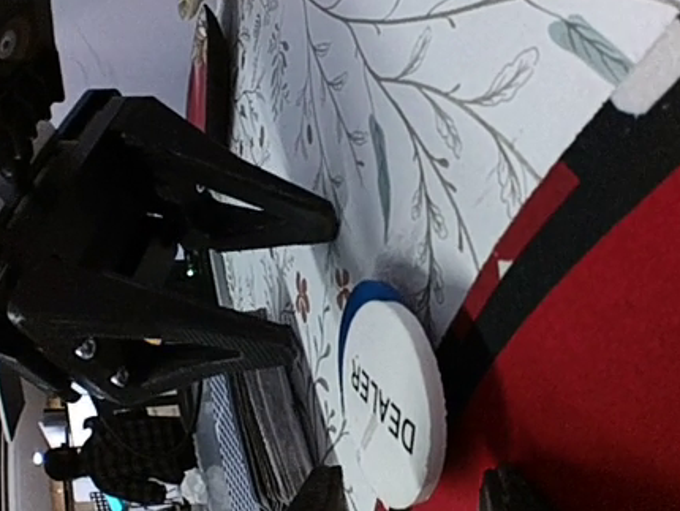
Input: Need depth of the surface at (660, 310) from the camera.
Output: The surface at (660, 310) has a depth from the camera of 6.1 cm.
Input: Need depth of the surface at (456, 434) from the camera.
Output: The surface at (456, 434) has a depth from the camera of 10.9 cm.
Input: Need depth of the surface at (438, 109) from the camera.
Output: The surface at (438, 109) has a depth from the camera of 11.3 cm.
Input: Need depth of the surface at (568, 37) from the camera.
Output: The surface at (568, 37) has a depth from the camera of 7.5 cm.
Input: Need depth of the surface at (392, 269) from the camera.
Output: The surface at (392, 269) has a depth from the camera of 13.8 cm.
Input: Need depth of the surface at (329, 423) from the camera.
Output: The surface at (329, 423) has a depth from the camera of 19.4 cm.
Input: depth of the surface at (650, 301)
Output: Along the camera's viewing axis, the surface at (650, 301) is 6.3 cm out.
